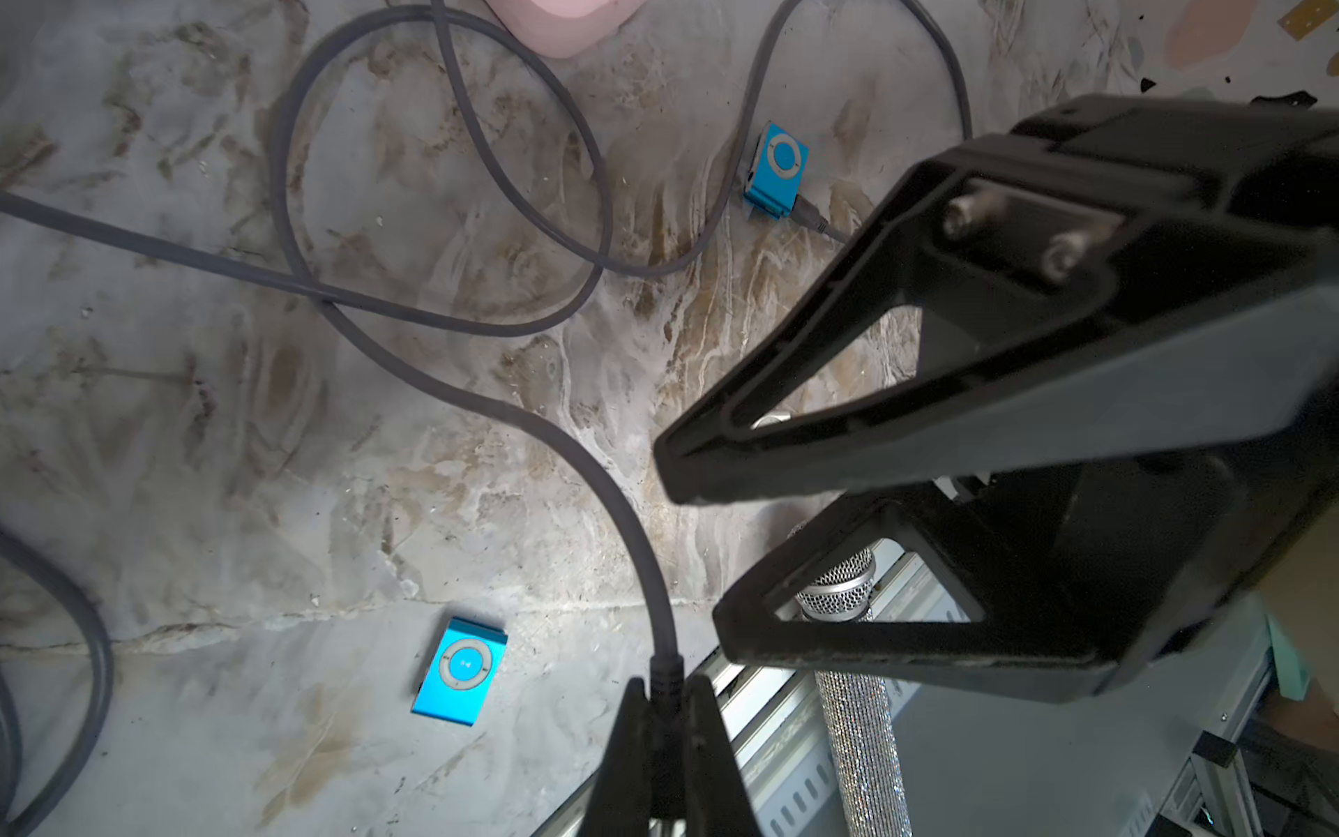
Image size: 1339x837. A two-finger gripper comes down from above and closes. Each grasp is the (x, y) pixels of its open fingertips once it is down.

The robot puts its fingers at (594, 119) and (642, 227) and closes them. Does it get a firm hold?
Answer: No

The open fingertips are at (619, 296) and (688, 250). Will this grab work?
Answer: No

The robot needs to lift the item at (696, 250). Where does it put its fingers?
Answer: [[646, 250], [663, 294]]

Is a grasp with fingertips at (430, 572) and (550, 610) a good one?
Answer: No

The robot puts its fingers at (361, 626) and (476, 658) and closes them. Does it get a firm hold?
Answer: No

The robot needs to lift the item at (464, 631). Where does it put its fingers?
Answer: [[403, 654], [513, 679]]

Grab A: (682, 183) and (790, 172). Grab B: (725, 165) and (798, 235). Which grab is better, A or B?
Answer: B

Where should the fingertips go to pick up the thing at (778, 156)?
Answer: [[732, 238], [815, 129]]

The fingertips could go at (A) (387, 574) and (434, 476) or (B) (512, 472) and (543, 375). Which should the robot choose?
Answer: B

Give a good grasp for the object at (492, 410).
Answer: [[499, 460], [538, 377]]

